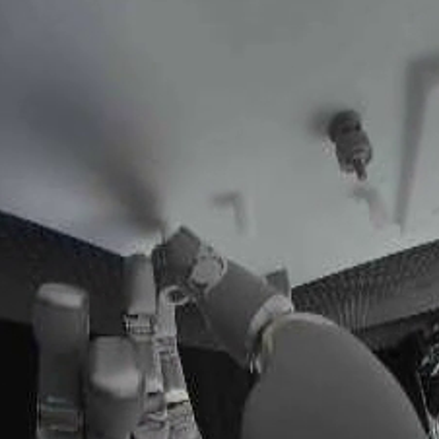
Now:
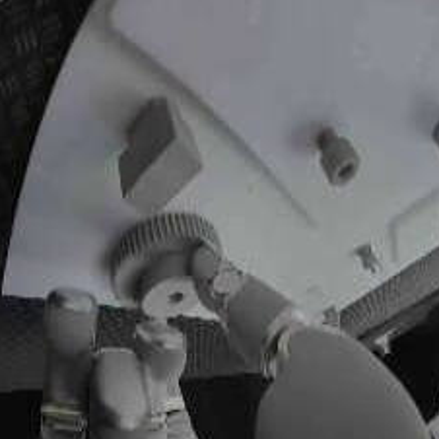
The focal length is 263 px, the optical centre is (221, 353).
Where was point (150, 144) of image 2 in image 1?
moved
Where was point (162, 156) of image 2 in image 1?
moved
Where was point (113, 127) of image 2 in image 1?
moved
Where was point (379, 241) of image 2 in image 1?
[381, 130]
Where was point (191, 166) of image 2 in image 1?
moved
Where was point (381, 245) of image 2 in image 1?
[383, 148]
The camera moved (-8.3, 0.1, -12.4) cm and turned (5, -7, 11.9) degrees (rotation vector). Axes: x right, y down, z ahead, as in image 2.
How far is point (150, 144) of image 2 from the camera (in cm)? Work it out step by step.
Match in image 1: it moved, so can't triangulate
Depth ≈ 6.0 cm
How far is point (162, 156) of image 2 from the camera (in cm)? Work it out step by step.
Match in image 1: it moved, so can't triangulate
Depth ≈ 5.7 cm
